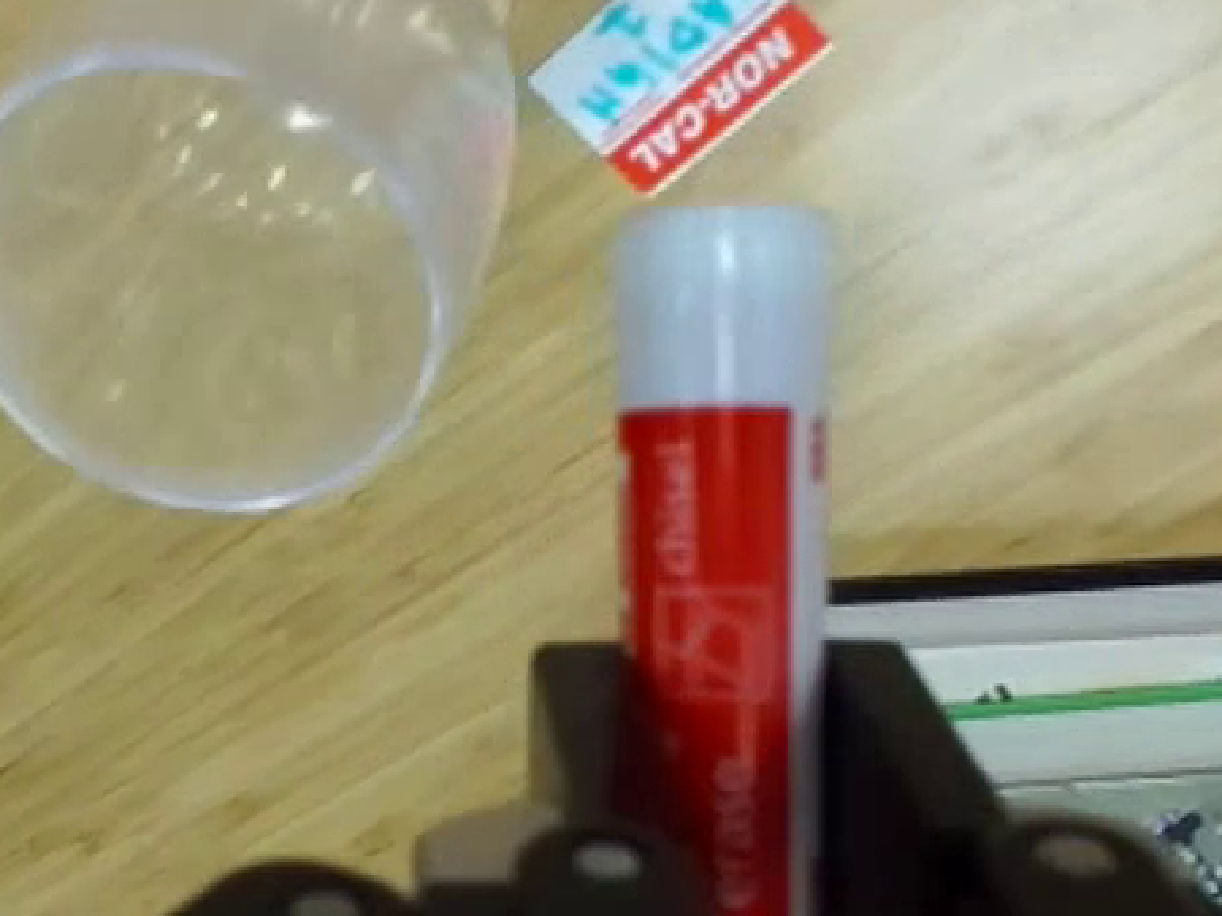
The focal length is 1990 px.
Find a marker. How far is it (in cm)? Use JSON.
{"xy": [719, 264], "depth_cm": 15.7}
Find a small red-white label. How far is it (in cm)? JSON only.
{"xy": [708, 467], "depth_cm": 15.7}
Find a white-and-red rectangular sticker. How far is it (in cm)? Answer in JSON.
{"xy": [694, 47], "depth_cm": 40.8}
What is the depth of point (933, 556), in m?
0.479
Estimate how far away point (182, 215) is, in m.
0.334
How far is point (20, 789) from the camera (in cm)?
58.3
